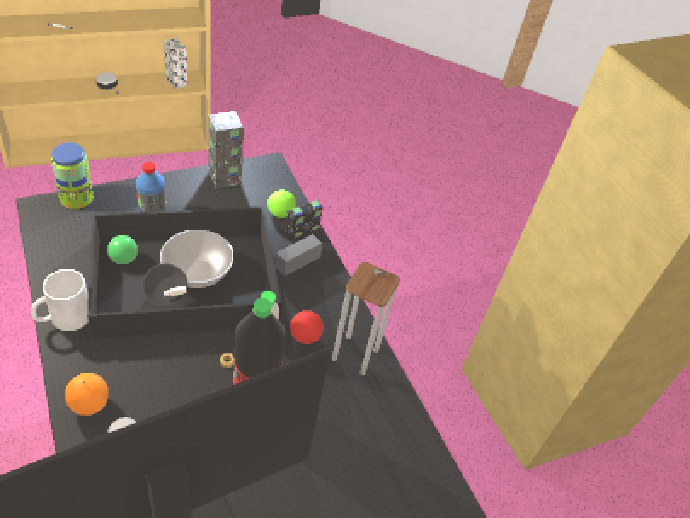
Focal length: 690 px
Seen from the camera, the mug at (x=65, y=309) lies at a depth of 1.37 meters.
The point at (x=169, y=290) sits 1.45 meters from the camera.
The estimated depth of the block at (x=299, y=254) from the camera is 1.60 meters.
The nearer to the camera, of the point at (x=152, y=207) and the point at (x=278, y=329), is the point at (x=278, y=329).
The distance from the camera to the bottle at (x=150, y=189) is 1.59 meters.
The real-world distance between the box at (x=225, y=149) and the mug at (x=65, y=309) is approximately 0.57 meters.
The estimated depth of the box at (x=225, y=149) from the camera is 1.71 meters.
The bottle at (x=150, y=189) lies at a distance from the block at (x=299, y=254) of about 0.38 meters.
